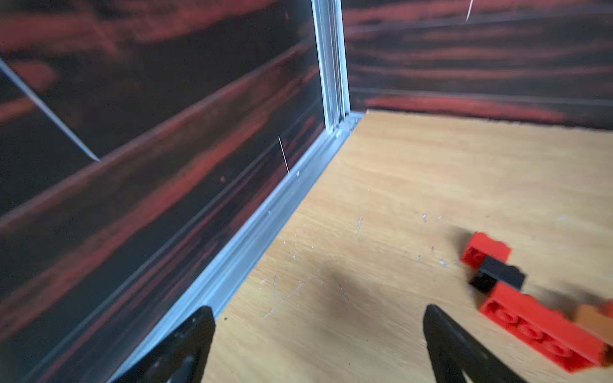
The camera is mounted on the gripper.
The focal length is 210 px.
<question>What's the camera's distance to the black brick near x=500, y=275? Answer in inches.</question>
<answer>7.5 inches.</answer>
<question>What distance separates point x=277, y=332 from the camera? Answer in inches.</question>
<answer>8.6 inches.</answer>
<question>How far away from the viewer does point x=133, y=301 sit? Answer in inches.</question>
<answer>9.5 inches.</answer>
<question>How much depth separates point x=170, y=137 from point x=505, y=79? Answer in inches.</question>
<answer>4.9 inches.</answer>
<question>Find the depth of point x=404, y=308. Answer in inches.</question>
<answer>8.4 inches.</answer>
